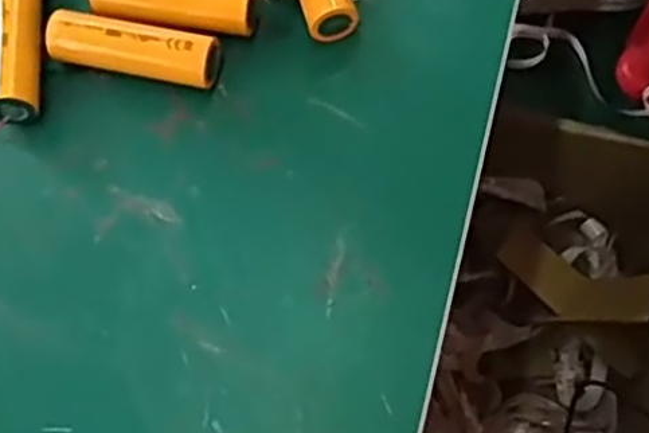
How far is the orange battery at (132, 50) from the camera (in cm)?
35.6
